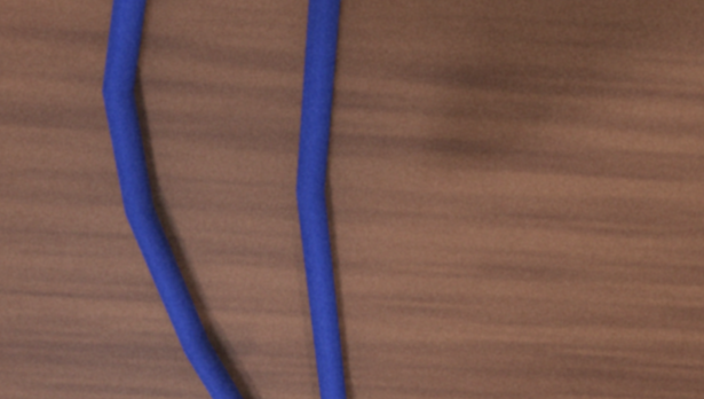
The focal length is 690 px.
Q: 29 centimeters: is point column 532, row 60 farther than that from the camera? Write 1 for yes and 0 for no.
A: 0
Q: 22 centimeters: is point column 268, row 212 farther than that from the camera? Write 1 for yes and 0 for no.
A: 0
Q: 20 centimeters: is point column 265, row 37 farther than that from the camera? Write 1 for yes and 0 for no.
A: 0
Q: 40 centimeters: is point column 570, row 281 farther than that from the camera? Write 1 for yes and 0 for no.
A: 0
